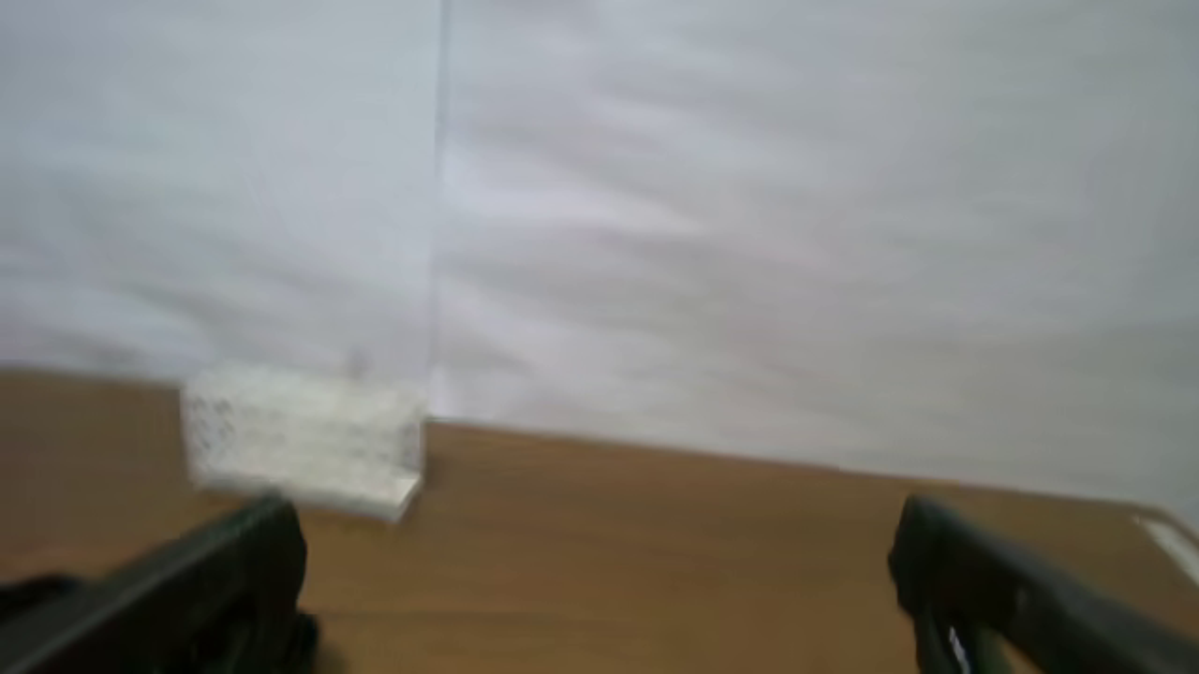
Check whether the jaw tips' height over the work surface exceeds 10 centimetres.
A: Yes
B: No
A
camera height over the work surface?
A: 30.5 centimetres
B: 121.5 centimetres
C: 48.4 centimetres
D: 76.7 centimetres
A
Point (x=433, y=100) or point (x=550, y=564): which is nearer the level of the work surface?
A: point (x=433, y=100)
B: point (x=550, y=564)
B
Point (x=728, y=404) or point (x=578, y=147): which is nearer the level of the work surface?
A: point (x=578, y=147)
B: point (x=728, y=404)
B
